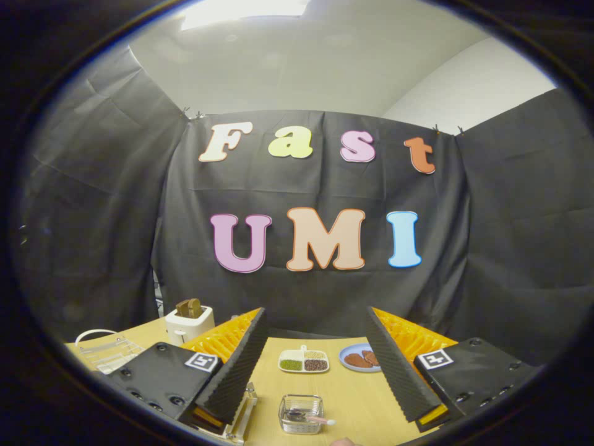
Between the spot at (354,174) and the spot at (356,96), the object deeper in the scene is the spot at (356,96).
The camera sees the spot at (433,215) at a depth of 87 centimetres.
Taking depth into account, the spot at (236,215) and the spot at (356,96) are 197 centimetres apart.
